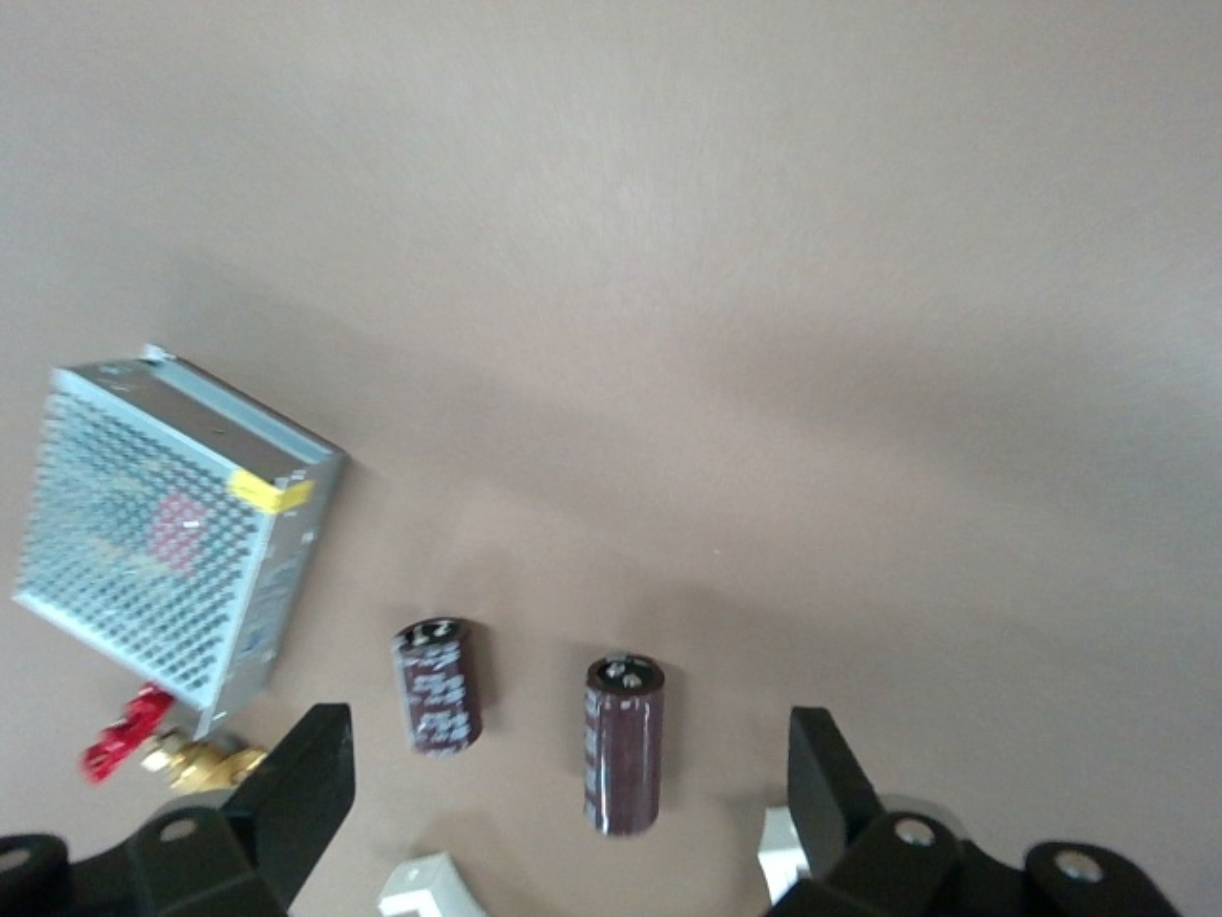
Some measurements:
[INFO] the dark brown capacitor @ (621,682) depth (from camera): 27.5 cm.
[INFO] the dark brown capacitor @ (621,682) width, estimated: 2.8 cm.
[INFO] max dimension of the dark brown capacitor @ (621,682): 6.7 cm.
